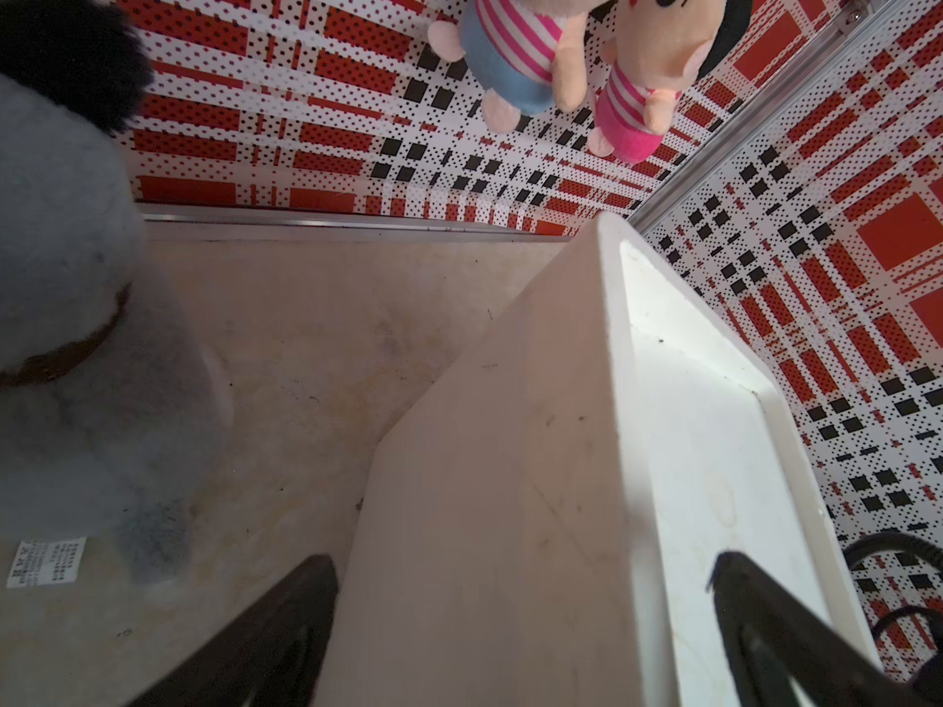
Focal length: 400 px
### I need to center on the grey plush toy at x=90, y=396. Shift left or right?
left

### What's the depth to the grey plush toy at x=90, y=396? (in cm) A rough figure will do. Leave out the unit.
18

